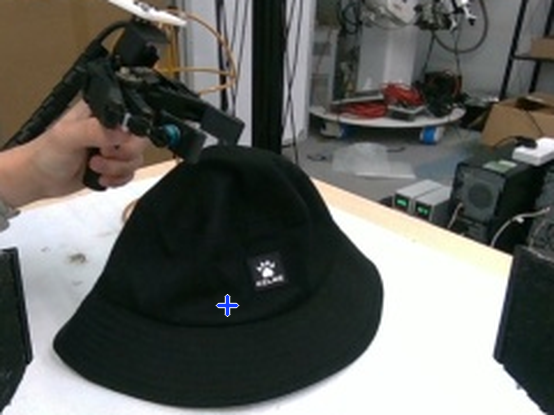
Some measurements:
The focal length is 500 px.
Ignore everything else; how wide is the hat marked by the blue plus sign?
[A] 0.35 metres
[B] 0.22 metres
[B]
